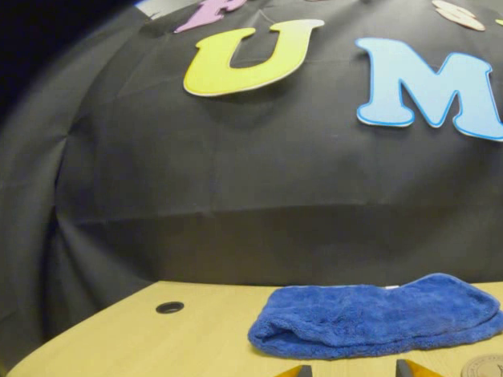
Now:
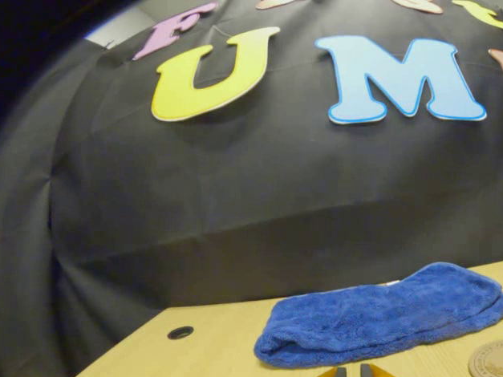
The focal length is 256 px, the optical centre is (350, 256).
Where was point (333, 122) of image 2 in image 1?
[360, 121]
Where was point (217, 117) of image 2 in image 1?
[247, 99]
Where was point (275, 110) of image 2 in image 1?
[305, 100]
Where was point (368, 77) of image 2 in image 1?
[401, 83]
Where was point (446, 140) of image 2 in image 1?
[465, 156]
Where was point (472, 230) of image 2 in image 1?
[475, 246]
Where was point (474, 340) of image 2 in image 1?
[468, 351]
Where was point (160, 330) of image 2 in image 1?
[148, 303]
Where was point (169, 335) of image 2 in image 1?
[158, 309]
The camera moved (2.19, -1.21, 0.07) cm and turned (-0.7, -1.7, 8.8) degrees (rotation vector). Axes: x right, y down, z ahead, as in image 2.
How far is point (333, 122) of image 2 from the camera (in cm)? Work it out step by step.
Same point in image 1: (360, 121)
Lens distortion: too large to triangulate
Depth: about 46.8 cm
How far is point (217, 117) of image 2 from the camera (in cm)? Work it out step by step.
Same point in image 1: (247, 99)
Lens distortion: too large to triangulate
Depth: about 43.5 cm
